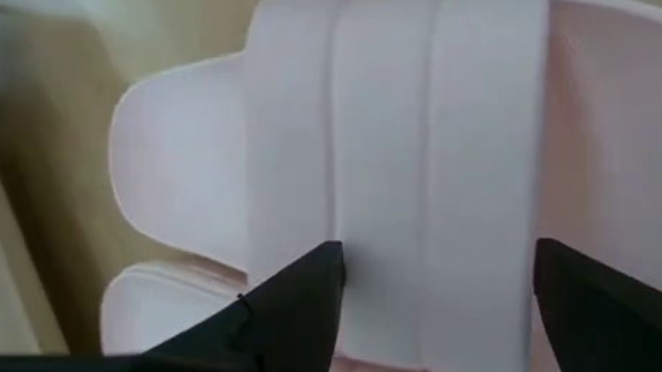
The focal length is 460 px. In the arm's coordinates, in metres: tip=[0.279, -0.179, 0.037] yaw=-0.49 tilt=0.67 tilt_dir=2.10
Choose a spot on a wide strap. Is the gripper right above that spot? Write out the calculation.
Wide strap: at (419, 163)
Spot straight below the gripper: (437, 259)
Gap right in the picture ≈ -0.001 m
Gap up in the picture ≈ 0.022 m
Picture right, in the arm's axes = (cos(yaw), sin(yaw)) = (cos(-0.49), sin(-0.49)) = (0.882, -0.471)
Picture up, in the arm's axes = (-sin(yaw), cos(yaw)) = (0.471, 0.882)
Move = gap right × picture right + gap up × picture up = -0.001 × (0.882, -0.471) + 0.022 × (0.471, 0.882) = (0.009, 0.020) m
New position = tip + move = (0.279, -0.179) + (0.009, 0.020) = (0.288, -0.159) m
Distance to move = √(0.009² + 0.020²) = 0.022 m
Lined up (within 0.02 m)? 0.022 ≥ 0.02, so no
